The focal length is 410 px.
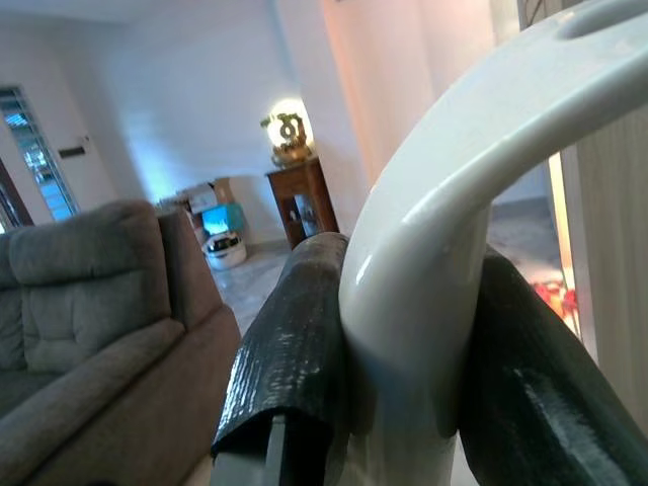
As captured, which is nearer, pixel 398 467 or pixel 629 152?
pixel 398 467

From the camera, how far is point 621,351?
94.1cm

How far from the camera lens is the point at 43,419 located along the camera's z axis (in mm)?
954

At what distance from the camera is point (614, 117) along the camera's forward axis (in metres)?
0.07

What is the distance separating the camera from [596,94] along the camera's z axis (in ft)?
0.20

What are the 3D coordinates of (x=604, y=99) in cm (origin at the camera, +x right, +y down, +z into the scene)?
(4.2, -2.1, 6.2)

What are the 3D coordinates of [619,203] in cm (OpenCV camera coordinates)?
(59.3, -6.8, 82.4)

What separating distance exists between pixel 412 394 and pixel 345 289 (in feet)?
0.06

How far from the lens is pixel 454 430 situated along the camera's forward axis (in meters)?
0.07

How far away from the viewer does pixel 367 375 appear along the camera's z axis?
0.205ft

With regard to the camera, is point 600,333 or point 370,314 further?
point 600,333

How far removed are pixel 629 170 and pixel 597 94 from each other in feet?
3.03

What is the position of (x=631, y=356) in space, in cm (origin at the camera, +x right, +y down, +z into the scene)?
(70.1, 27.4, 93.6)

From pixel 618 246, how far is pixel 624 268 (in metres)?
0.05

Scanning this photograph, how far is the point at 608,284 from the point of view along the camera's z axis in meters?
0.89

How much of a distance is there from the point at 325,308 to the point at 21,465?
3.696 feet

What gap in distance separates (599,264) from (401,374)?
101.0cm

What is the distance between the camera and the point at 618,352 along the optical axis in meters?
0.94

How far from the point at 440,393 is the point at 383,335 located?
0.01 meters

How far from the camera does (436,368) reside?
0.06 m

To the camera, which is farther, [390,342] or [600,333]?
[600,333]
